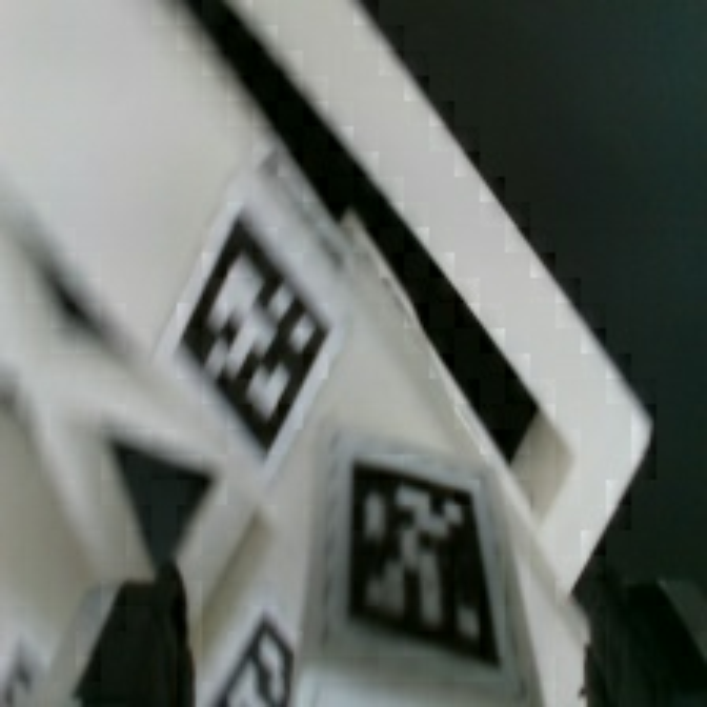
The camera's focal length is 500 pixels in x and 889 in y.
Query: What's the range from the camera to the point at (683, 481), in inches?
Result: ~8.4 inches.
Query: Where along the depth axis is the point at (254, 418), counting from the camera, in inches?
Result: ~4.1 inches.
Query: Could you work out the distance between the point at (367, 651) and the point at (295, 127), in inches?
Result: ~4.9 inches.
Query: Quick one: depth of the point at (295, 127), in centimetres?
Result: ~17.3 centimetres.
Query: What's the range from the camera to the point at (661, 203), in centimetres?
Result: ~19.1 centimetres.
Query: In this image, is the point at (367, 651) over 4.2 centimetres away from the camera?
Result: Yes.
